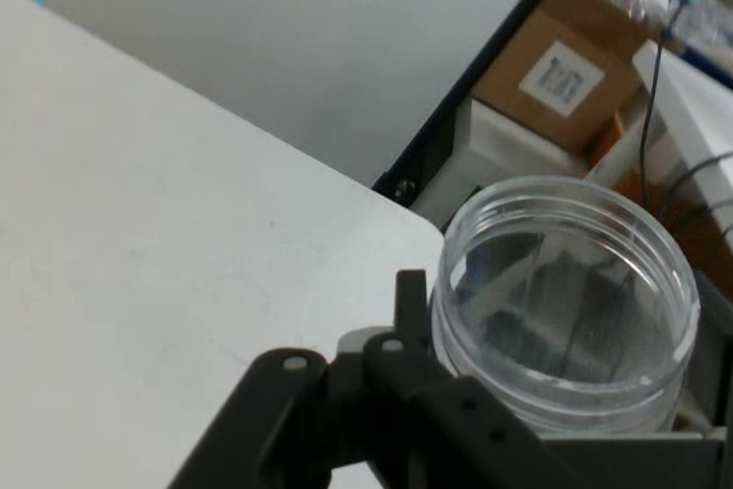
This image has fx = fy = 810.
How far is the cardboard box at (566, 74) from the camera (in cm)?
129.7
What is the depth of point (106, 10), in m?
1.098
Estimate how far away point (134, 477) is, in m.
0.469
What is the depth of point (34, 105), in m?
0.629
